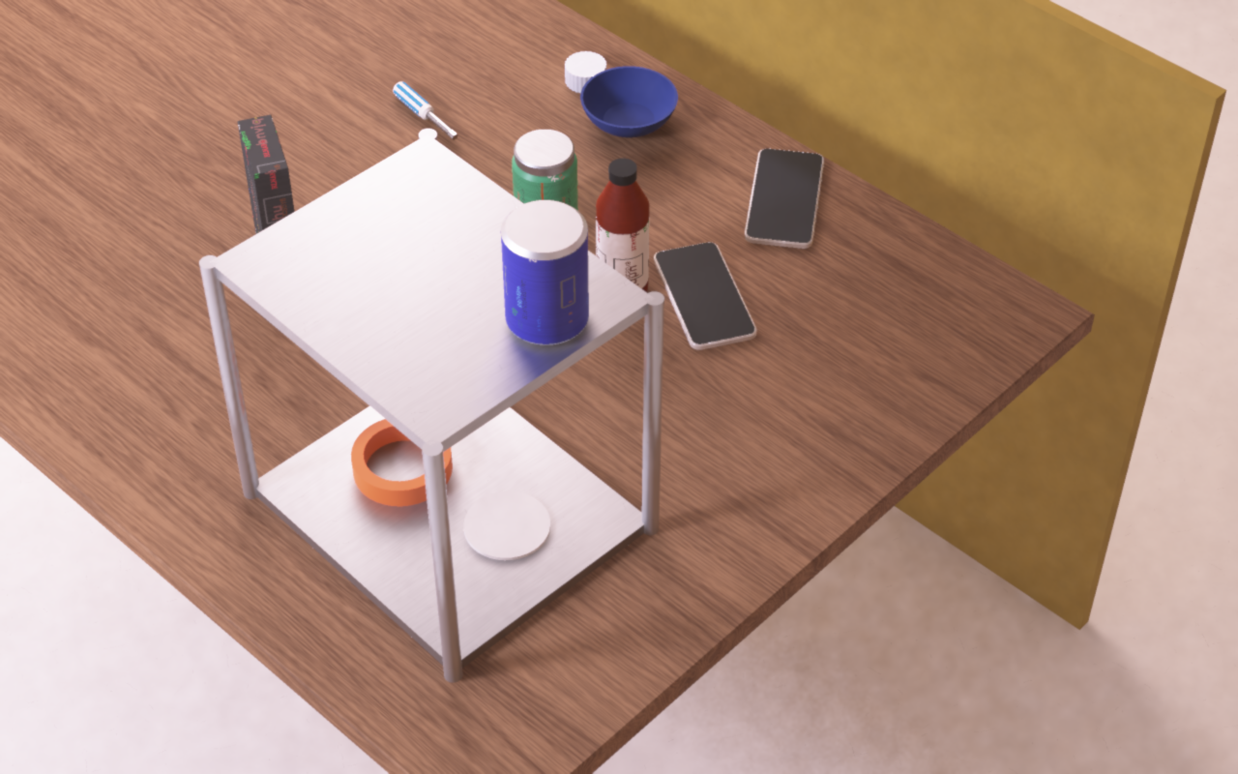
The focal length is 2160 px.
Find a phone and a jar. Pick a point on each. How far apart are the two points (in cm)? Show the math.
Phone: at (784, 198), depth ≈ 248.6 cm
Jar: at (545, 168), depth ≈ 236.6 cm
Offset across the image ≈ 27.2 cm
Depth offset = 248.6 − 236.6 = 12.0 cm
Distance = √(offset across the image² + depth offset²) = √(27.2² + 12.0²) = 29.7 cm
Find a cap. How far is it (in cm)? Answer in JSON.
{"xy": [582, 69], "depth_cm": 262.3}
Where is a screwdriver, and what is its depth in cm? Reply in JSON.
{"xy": [421, 106], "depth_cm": 258.5}
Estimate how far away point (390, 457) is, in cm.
220.5
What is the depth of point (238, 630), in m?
2.074
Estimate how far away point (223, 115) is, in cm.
260.1
